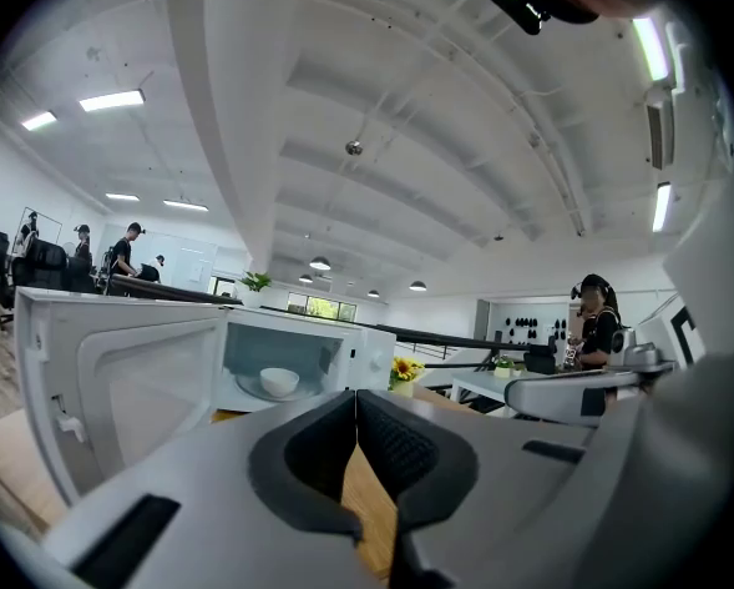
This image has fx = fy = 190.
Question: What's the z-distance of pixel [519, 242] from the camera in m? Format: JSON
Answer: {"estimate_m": 4.13}

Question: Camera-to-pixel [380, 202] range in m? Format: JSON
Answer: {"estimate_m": 3.85}

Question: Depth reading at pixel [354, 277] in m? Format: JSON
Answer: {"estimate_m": 6.25}

